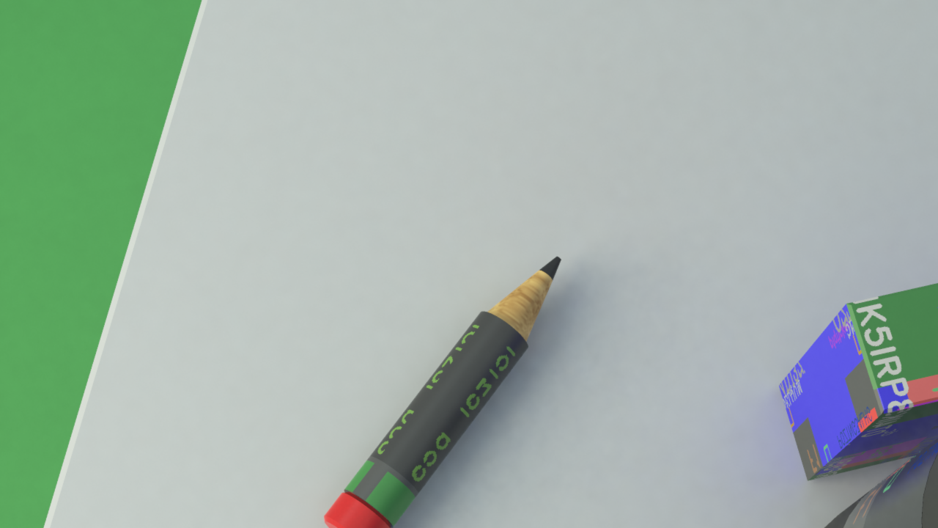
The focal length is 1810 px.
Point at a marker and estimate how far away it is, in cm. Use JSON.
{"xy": [442, 410], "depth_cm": 46.1}
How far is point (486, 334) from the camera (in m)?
0.468
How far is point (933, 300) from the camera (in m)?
0.412
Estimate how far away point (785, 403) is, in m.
0.479
